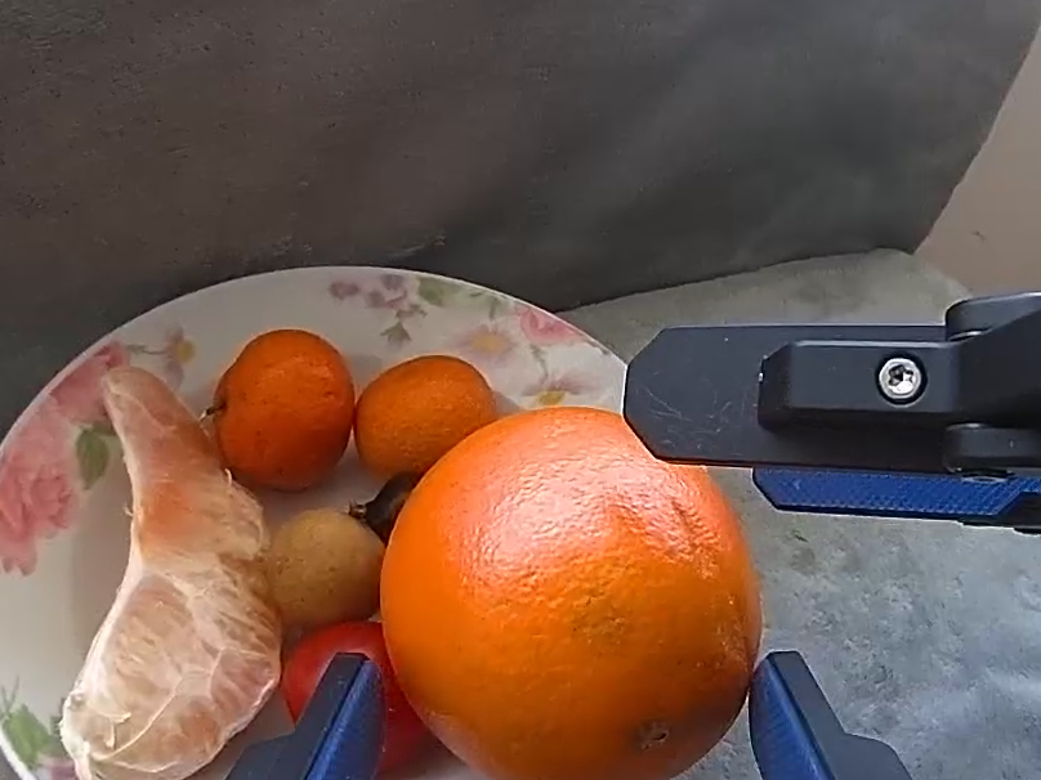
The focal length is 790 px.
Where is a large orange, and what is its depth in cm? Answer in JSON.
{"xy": [572, 605], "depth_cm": 10.4}
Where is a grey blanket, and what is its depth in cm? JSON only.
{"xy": [36, 41], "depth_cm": 12.2}
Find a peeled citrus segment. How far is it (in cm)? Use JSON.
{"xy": [186, 657], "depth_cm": 13.1}
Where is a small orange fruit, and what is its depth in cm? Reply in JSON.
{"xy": [286, 395], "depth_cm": 17.9}
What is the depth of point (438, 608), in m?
0.11
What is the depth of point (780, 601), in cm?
20.8
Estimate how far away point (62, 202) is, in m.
0.16
